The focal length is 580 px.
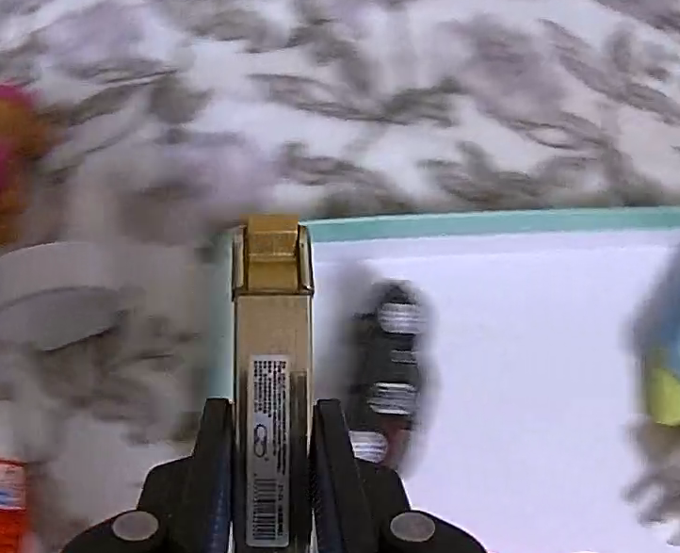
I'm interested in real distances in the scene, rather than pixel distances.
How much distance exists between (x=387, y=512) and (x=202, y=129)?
0.209 meters

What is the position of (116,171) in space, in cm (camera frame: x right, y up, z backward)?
(-10.2, 4.8, -24.9)

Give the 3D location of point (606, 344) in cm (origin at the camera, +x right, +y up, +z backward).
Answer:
(11.0, -2.8, -22.0)

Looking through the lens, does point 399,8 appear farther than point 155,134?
Yes

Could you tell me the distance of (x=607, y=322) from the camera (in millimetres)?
223

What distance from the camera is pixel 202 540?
79 millimetres

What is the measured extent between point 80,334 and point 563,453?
0.196 m

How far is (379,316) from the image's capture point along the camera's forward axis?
190 millimetres

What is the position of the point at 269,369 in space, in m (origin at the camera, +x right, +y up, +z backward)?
(-0.013, -0.018, -0.111)

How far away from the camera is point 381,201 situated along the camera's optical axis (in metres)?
0.243

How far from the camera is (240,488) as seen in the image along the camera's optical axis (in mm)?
108

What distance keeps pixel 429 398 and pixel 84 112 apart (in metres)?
0.210

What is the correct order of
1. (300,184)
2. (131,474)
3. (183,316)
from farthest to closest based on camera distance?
(300,184) → (183,316) → (131,474)

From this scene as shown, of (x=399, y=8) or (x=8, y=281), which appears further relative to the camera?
(x=399, y=8)

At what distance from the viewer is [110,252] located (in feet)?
0.771

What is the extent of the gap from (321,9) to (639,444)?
0.254m

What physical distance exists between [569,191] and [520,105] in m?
0.049

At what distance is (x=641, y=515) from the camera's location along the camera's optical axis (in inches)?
7.66

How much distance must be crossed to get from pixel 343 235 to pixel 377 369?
5.4 centimetres

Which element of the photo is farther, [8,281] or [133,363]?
[133,363]

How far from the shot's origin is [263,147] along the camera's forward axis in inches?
9.92

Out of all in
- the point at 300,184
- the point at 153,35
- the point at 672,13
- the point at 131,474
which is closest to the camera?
the point at 131,474

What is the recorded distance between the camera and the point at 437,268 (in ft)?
0.755
